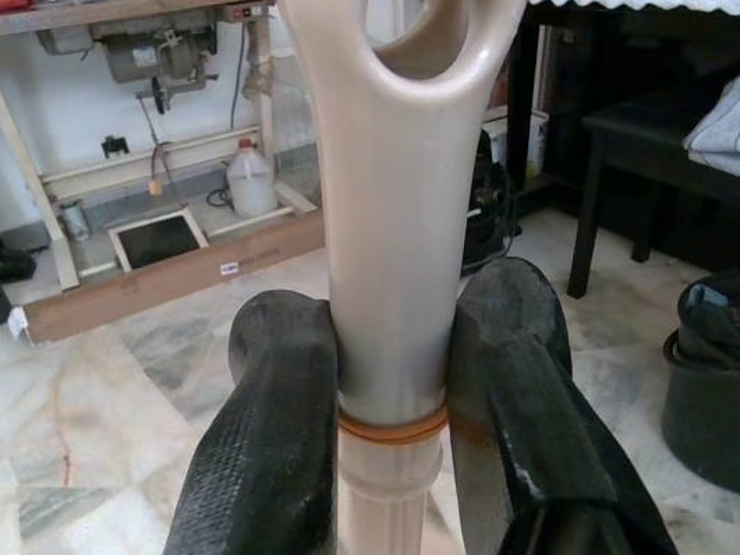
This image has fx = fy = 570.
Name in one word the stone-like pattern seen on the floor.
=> Marbled
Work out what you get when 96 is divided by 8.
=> Dividing 96 by 8 gives 12.
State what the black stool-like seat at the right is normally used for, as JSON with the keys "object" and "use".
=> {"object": "black stool", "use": "sitting on"}
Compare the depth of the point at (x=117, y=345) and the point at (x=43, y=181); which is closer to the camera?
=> the point at (x=117, y=345)
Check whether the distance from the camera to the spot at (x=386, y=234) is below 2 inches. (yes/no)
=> no
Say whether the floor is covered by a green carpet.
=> No, it isn't.
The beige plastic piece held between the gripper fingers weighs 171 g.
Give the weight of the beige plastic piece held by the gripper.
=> 171 g
